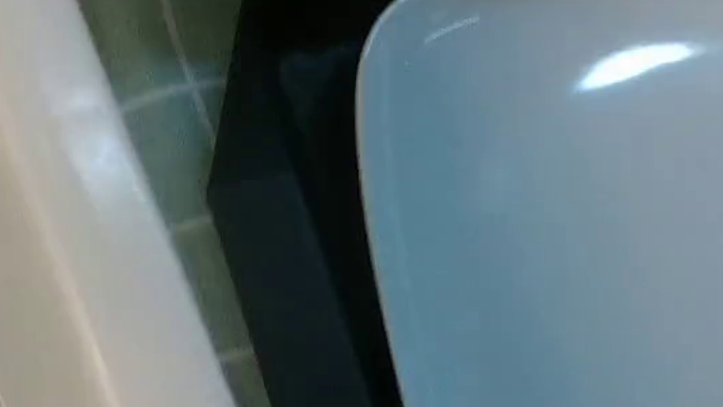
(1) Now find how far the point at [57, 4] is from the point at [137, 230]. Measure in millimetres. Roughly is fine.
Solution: approx. 40mm
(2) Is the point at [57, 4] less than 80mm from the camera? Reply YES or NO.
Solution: NO
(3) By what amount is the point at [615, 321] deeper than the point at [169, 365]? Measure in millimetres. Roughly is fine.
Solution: approx. 177mm
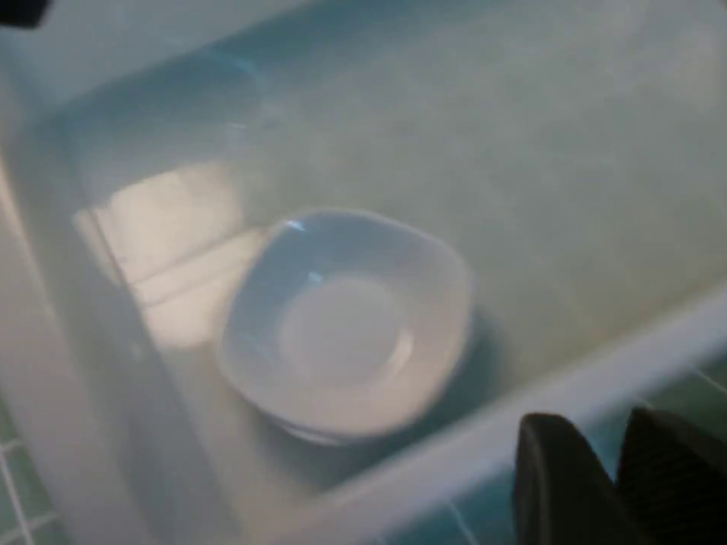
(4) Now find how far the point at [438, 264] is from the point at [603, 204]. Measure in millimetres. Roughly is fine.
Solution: approx. 108mm
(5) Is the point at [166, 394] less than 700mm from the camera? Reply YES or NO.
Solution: YES
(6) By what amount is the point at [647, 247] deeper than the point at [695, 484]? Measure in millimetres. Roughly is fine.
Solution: approx. 307mm
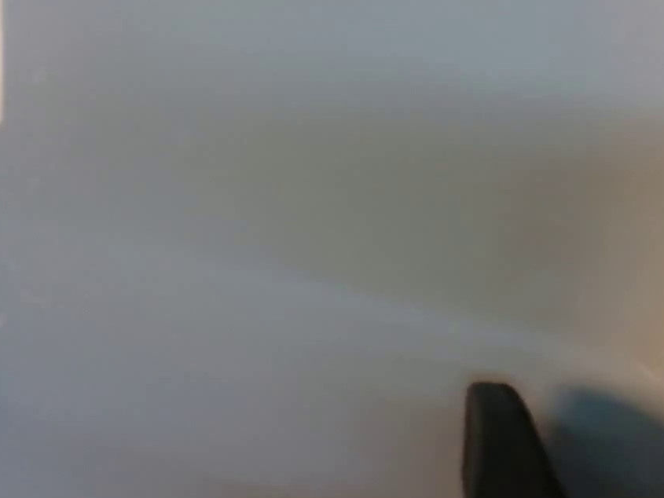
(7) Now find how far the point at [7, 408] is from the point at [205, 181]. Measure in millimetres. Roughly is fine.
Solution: approx. 72mm
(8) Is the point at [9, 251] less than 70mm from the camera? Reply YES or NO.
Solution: NO
